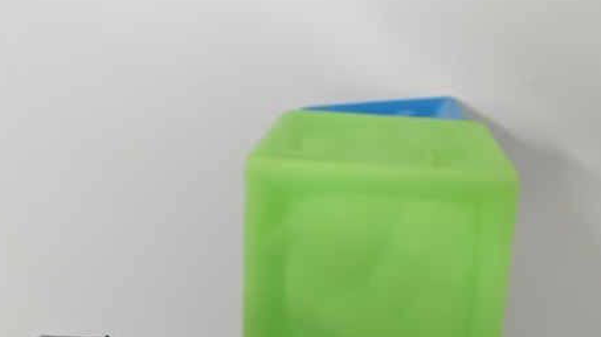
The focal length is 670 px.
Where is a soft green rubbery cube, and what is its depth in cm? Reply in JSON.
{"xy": [380, 217], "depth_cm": 13.5}
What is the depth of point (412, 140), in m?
0.160
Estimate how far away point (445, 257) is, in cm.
13.6
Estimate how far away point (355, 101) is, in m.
0.221
